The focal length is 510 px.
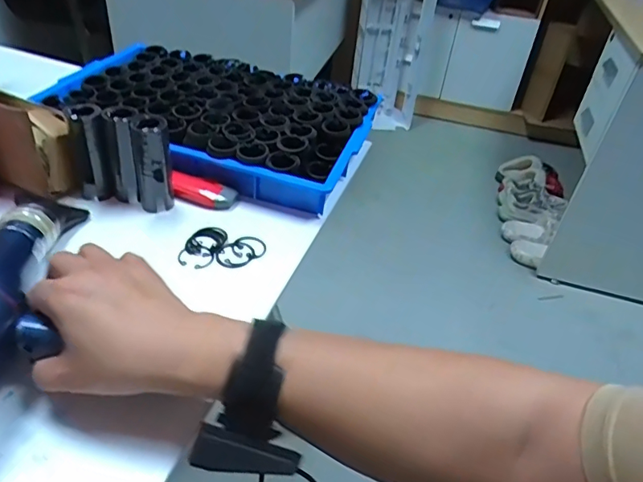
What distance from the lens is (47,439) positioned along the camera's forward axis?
1.166 ft

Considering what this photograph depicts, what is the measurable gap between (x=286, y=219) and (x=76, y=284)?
0.28 metres

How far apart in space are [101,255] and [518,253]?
1540 mm

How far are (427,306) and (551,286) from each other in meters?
0.39

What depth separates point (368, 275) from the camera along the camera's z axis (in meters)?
1.63

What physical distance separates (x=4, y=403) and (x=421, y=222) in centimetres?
153.2

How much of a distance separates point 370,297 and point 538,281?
1.743 feet

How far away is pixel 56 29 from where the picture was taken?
1.83 metres

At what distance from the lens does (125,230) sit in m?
0.54

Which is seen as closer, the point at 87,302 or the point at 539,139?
the point at 87,302

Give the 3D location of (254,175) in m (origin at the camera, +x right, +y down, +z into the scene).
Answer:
(-0.075, -0.073, 0.572)

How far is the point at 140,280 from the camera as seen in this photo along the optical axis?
36.6 centimetres

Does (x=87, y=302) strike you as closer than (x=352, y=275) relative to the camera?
Yes

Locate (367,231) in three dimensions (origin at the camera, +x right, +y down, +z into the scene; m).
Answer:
(0.154, -0.031, 1.706)

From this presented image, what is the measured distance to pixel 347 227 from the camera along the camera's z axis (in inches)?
66.46

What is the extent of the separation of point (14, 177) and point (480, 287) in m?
1.38

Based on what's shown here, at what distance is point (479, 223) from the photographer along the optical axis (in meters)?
1.77

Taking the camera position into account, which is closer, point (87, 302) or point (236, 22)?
point (87, 302)

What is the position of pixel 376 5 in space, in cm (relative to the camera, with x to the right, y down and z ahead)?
(22.6, -96.9, 209.8)

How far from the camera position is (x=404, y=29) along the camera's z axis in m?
2.14

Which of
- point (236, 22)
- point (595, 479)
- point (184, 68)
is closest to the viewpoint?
point (595, 479)

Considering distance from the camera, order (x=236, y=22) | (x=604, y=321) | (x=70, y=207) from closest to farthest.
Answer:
(x=70, y=207) < (x=236, y=22) < (x=604, y=321)

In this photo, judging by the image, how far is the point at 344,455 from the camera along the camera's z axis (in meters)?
0.34
